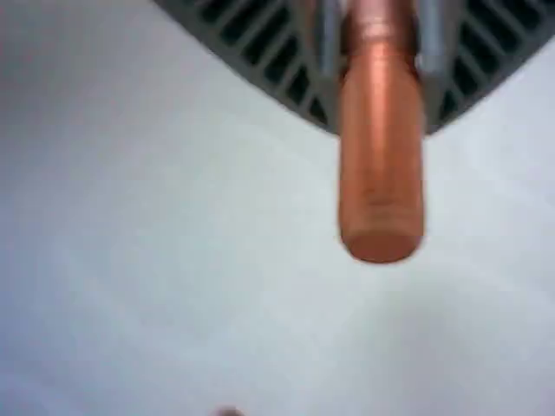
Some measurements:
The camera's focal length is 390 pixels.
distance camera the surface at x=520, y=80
Somewhere near 0.161 m.
